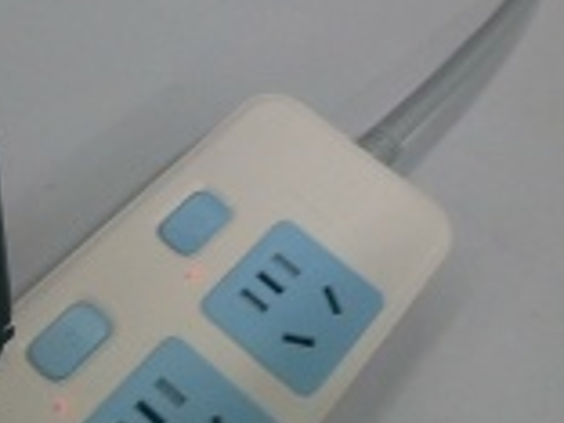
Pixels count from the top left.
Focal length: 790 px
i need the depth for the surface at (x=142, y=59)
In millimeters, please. 262 mm
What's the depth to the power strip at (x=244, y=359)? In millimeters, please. 189 mm
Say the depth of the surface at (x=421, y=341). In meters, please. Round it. 0.23 m
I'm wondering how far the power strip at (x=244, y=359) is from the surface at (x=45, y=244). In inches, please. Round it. 3 in
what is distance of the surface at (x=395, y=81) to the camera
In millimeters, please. 275 mm
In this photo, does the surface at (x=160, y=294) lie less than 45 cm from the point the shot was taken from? Yep
